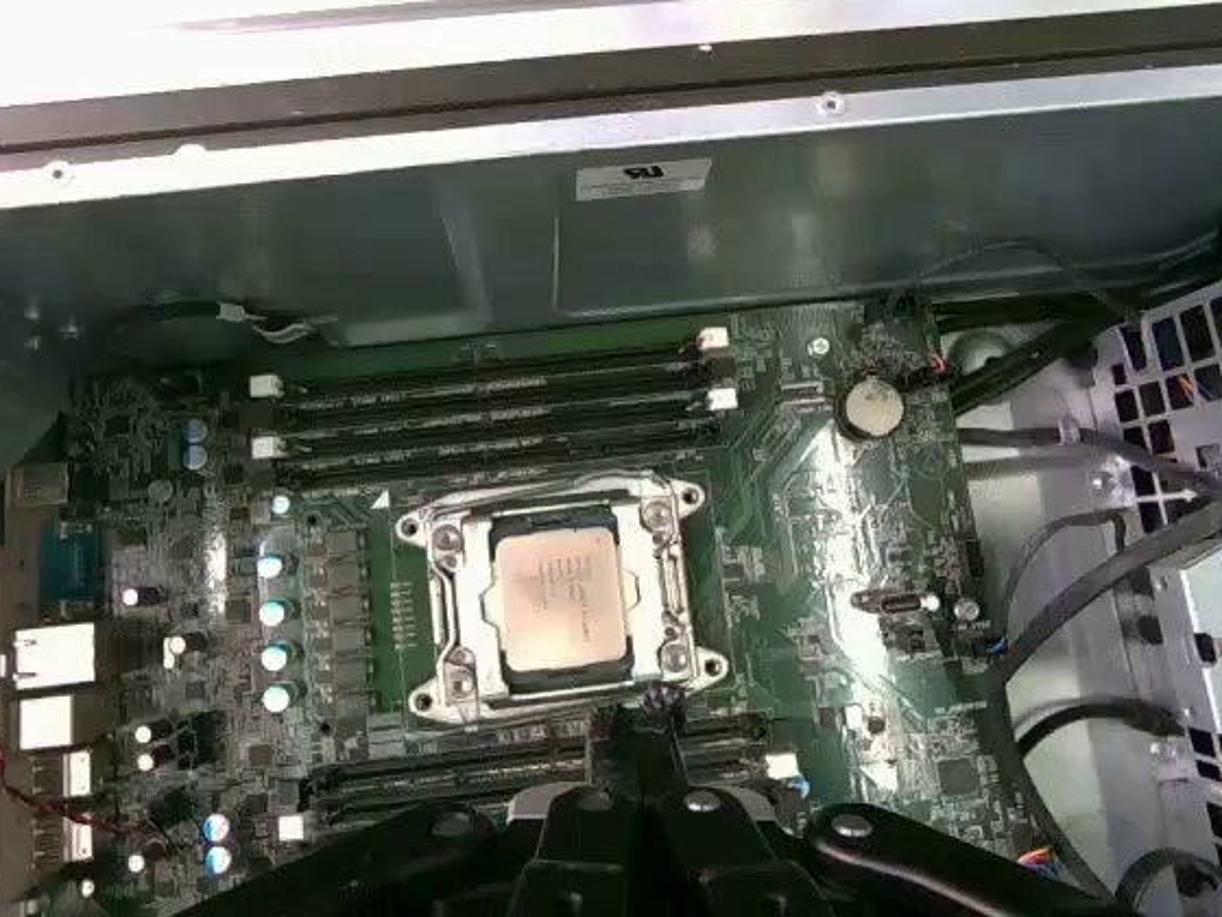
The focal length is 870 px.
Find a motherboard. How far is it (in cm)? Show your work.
Pixel: (361, 579)
Opposite edges: (26, 645), (983, 573)
Size in pixels = sqrt((983 - 26)^2 + (645 - 573)^2) = 960 px
Physical size: about 30.6 cm
Depth = focal length * physical size / size in pixels = 870 * 30.6 / 960 = 27.7 cm
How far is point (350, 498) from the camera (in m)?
0.291
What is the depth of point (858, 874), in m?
0.106
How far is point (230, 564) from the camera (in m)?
0.286
